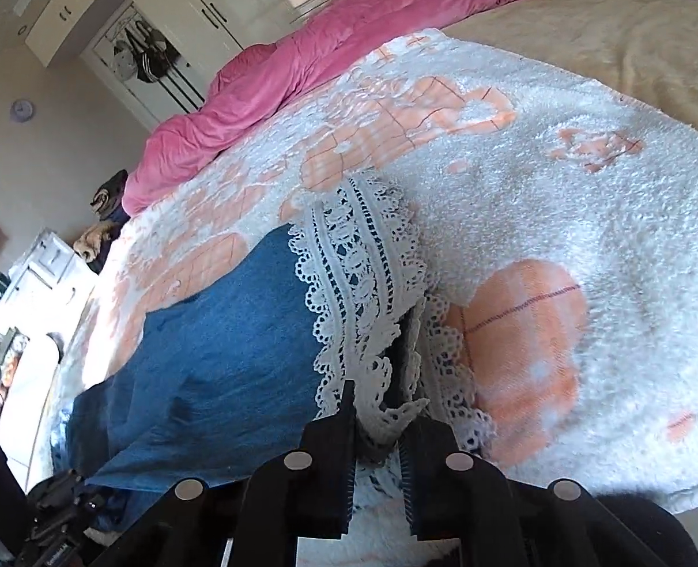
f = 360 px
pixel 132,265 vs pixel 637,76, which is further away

Pixel 132,265.

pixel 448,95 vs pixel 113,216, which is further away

Pixel 113,216.

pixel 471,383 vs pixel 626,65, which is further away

Pixel 626,65.

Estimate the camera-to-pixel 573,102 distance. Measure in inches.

About 8.5 inches.

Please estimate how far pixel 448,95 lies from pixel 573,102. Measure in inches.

About 5.4 inches.

